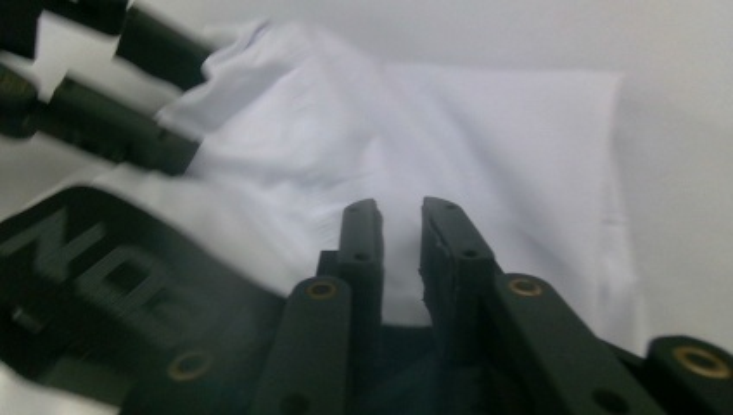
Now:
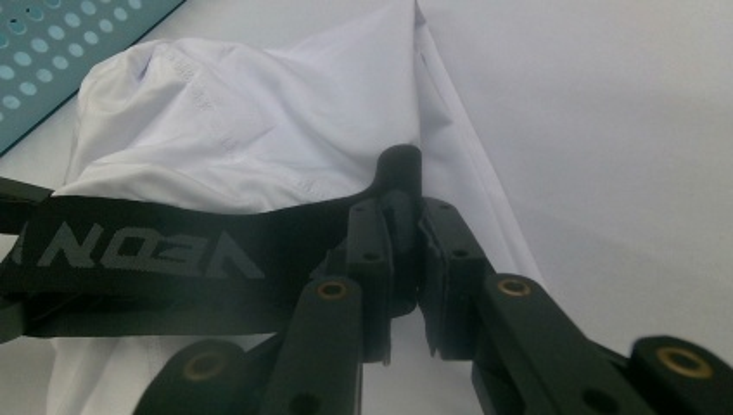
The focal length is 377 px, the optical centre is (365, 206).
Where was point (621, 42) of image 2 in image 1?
out of view
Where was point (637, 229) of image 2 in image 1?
[726, 257]
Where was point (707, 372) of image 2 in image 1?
on the gripper
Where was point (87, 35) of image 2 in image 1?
out of view
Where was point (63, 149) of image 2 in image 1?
hidden
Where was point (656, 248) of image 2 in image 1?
out of view
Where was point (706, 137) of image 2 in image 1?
out of view
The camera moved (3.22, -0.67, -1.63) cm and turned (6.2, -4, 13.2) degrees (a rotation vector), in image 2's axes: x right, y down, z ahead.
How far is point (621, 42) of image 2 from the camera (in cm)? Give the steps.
Same point in image 1: out of view, so can't triangulate
Depth ≈ 16.2 cm
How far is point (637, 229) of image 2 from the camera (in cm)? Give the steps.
Same point in image 1: (726, 257)
Lens distortion: small
With the camera's turn undone = (726, 257) rotated by (-6.2, 4, -13.2) degrees = (791, 209)
Disparity in x = 791 - 637 = 154 px
Pixels from centre = 791 - 365 = 426 px
Depth = (focal length * move right - pixels from centre * move ahead) / disparity = (377 * 3.22 - 426 * (-1.63)) / 154 = (1213.94 - (-694.38)) / 154 = 1908.32 / 154 = 12.4 cm
